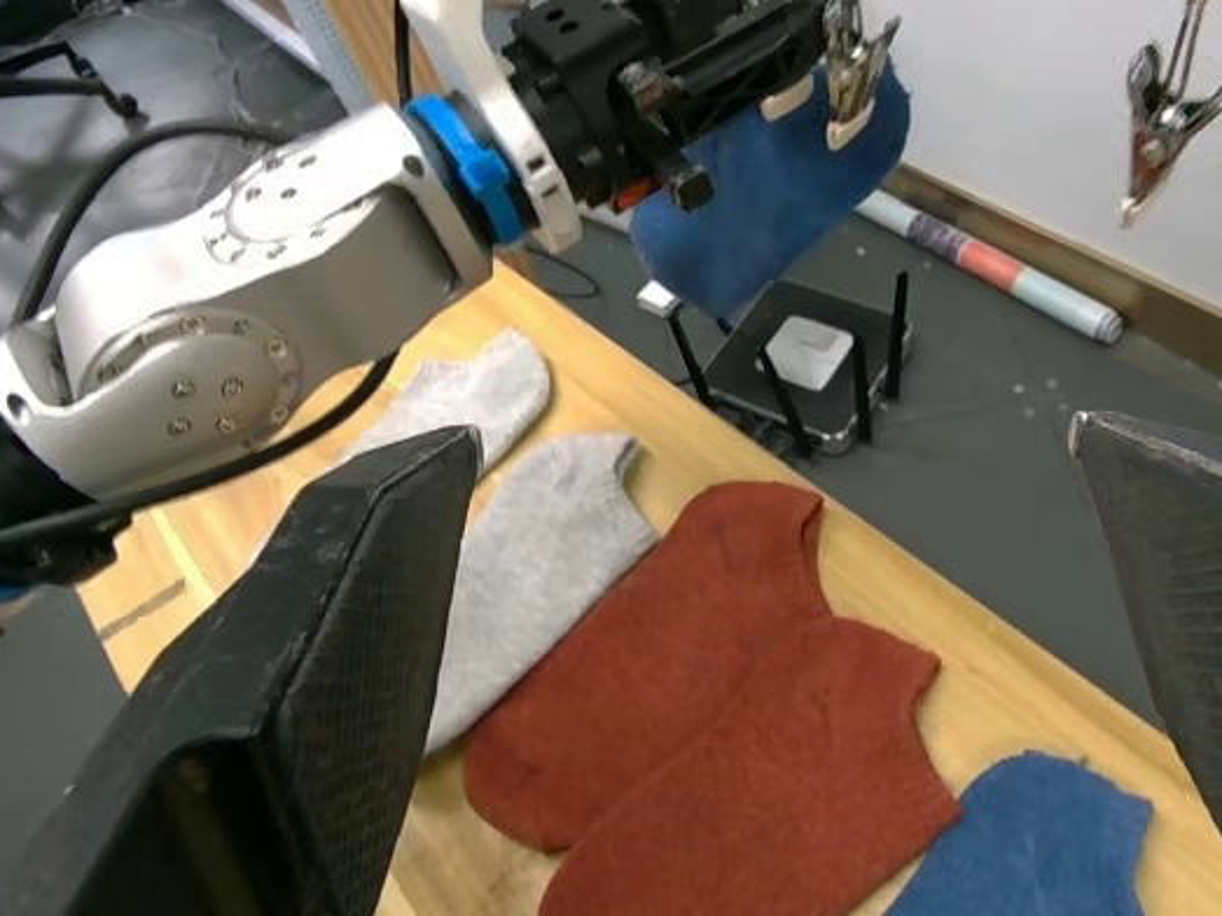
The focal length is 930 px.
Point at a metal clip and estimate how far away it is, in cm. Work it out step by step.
Location: (1162, 122)
Edges: (1129, 74), (1199, 132)
Size in pixels = sqrt((1199 - 1129)^2 + (132 - 74)^2) = 91 px
Real size ≈ 2.3 cm
Depth = focal length * real size / size in pixels = 930 * 2.3 / 91 = 23.5 cm
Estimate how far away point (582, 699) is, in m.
0.373
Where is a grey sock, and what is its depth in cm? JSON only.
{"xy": [554, 536], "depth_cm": 42.7}
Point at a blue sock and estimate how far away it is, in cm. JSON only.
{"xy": [1050, 840], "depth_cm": 31.2}
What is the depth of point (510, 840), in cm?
35.0
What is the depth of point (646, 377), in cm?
49.6
